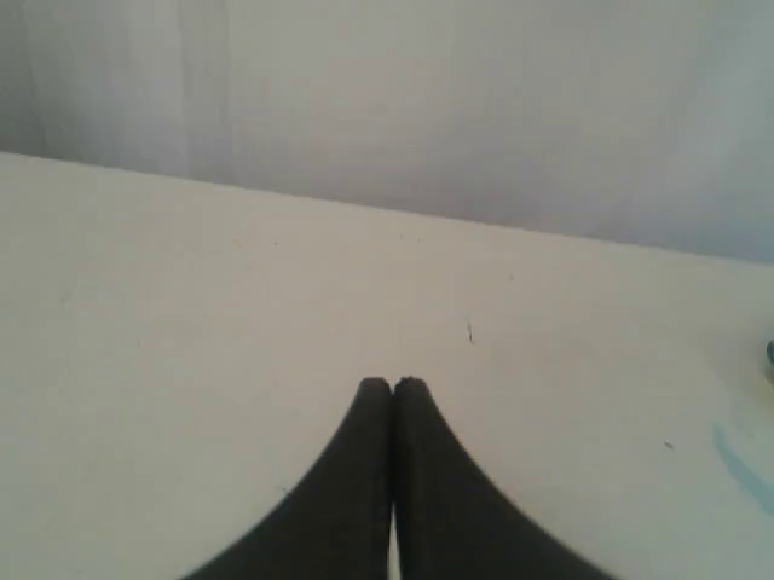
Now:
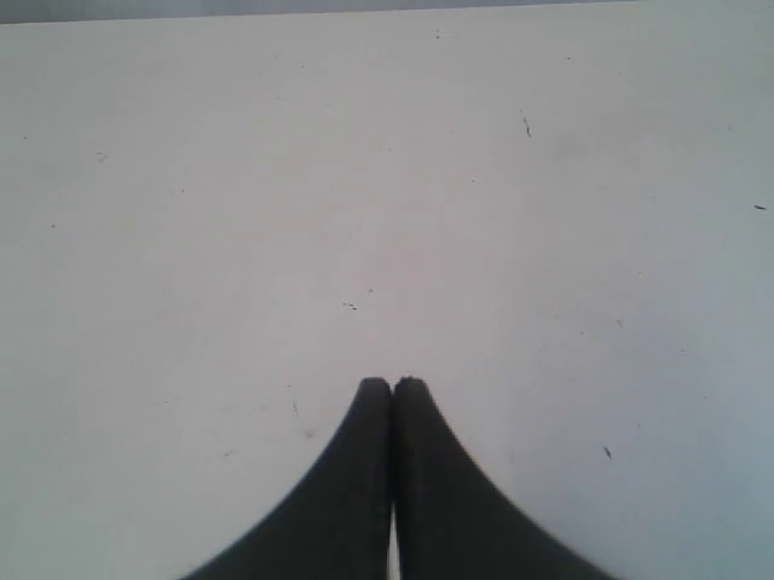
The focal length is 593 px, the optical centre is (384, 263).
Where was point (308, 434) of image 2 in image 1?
out of view
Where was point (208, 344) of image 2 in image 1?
[133, 518]
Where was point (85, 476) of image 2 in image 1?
out of view
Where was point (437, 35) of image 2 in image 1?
[400, 235]
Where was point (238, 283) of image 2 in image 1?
[177, 453]
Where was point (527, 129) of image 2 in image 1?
[470, 338]
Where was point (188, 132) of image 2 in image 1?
[157, 288]
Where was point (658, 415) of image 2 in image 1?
out of view
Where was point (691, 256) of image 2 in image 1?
[605, 489]
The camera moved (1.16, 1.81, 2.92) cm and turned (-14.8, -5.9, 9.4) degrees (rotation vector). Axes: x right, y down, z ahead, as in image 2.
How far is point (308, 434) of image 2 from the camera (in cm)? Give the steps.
Same point in image 1: out of view, so can't triangulate
Estimated depth ≈ 23.9 cm
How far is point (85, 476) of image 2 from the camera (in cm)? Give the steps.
Same point in image 1: out of view, so can't triangulate
Estimated depth ≈ 22.9 cm
